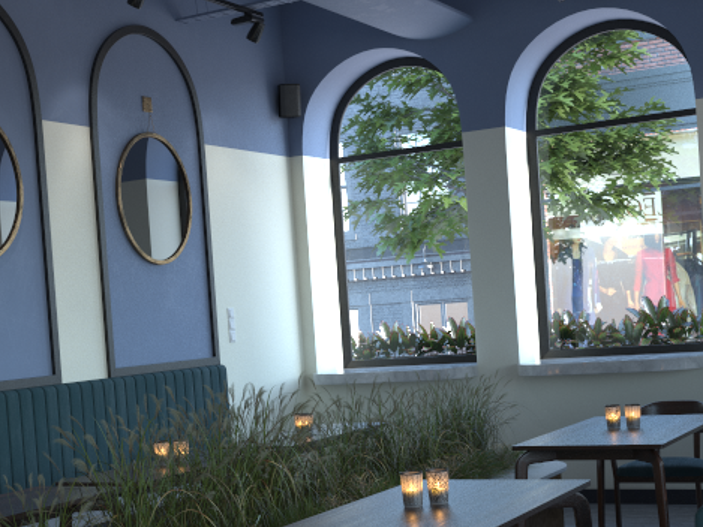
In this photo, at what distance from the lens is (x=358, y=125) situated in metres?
10.7

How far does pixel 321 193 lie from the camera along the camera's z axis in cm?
1059

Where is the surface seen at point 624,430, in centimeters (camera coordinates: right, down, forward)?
(136, 84, 677)

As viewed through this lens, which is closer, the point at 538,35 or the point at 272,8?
the point at 538,35

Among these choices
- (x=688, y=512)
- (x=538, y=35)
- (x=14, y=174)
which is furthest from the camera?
(x=538, y=35)

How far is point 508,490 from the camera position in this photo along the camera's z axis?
4843mm

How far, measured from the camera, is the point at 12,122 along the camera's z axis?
739 centimetres

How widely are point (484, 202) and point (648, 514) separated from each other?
8.12 feet

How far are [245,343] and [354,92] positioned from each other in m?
2.38

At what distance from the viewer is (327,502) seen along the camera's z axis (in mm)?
6115

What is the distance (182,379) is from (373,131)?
118 inches

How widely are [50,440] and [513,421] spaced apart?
12.0ft

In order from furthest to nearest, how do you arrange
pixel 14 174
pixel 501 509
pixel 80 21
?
pixel 80 21, pixel 14 174, pixel 501 509

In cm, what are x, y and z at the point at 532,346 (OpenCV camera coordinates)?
(132, 62, 989)

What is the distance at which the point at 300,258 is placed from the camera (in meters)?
10.3

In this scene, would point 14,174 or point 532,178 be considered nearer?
point 14,174

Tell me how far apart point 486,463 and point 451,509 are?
9.35 feet

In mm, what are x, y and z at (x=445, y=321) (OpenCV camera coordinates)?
(721, 449, 10363)

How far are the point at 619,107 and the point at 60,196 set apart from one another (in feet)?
13.8

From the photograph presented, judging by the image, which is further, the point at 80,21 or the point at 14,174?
the point at 80,21

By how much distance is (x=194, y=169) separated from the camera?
909 centimetres

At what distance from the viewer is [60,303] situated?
25.0ft

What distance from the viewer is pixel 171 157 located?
8830 mm
